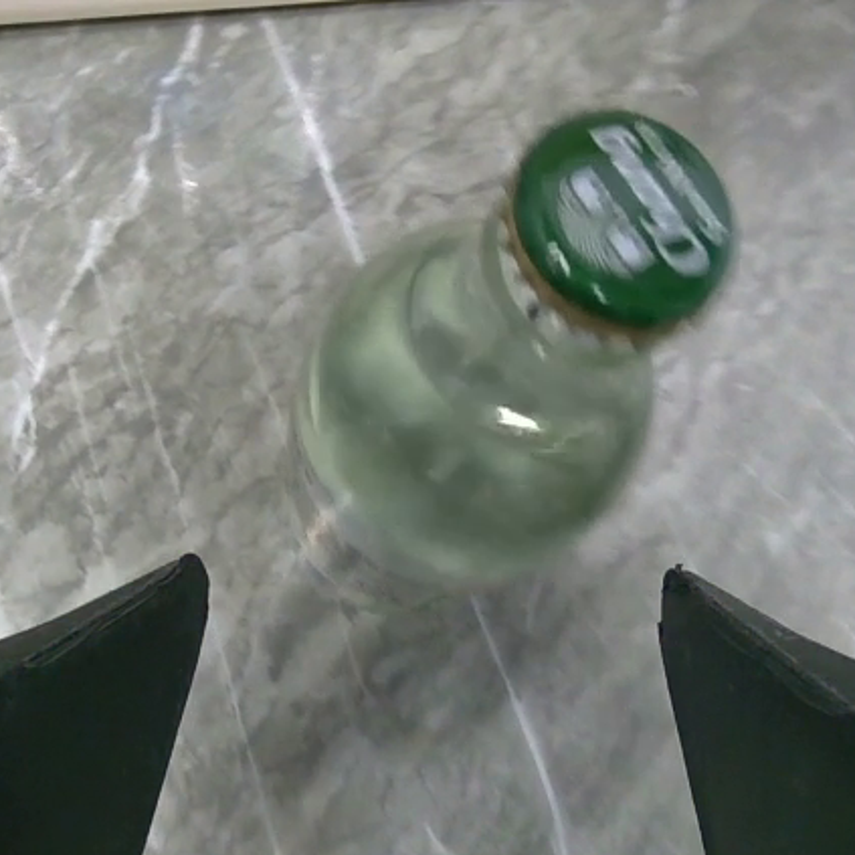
1. For the slowest grab of the green cap @ column 619, row 211, should the gripper parked at the left or right edge of the picture be used?
A: left
B: right
A: left
2. In a mirrored copy of the camera image, which side of the green bottle @ column 476, row 399 would the green cap @ column 619, row 211 appear on: right or left?
A: right
B: left
B: left
